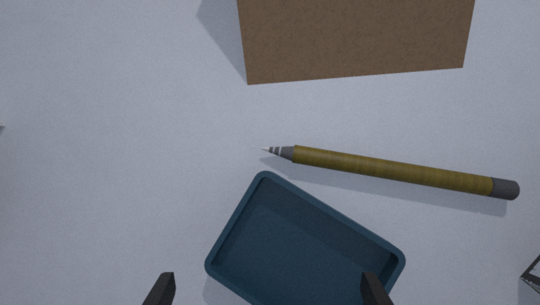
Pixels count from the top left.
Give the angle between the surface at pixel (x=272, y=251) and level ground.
0 degrees.

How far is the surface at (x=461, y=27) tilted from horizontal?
31 degrees.

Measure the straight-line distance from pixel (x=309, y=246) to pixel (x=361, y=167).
51 mm.

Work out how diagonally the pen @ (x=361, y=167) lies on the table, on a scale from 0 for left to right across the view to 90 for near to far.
10 degrees.

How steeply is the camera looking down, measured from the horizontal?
82 degrees.

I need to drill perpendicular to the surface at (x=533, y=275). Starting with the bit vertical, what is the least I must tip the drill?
90 degrees.

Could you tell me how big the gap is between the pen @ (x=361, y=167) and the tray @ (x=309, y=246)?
9 mm.

